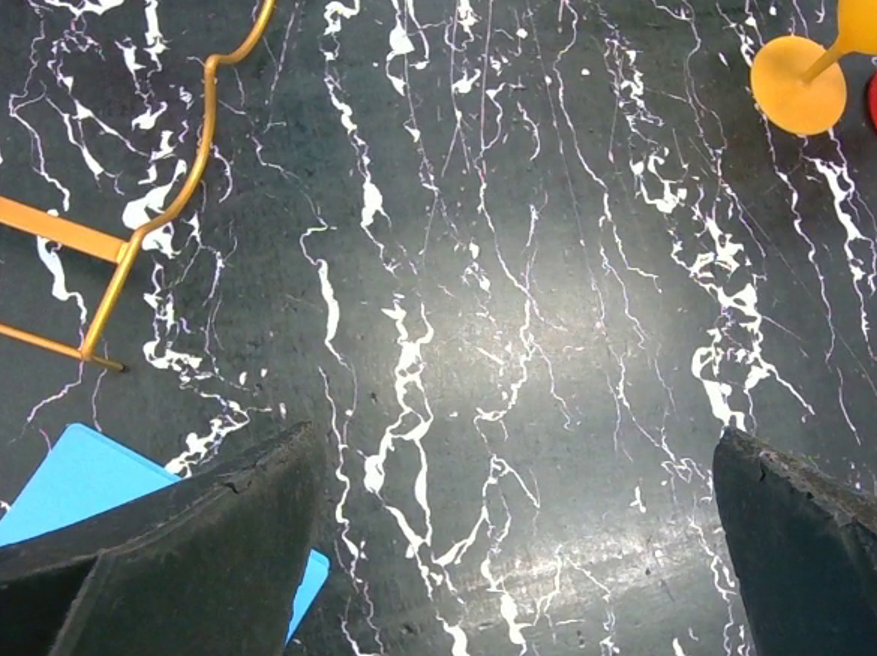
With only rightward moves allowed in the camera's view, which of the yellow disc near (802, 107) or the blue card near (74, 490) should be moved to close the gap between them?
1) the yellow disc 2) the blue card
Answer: 2
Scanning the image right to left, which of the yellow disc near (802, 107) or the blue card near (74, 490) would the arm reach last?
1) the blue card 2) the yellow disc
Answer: 1
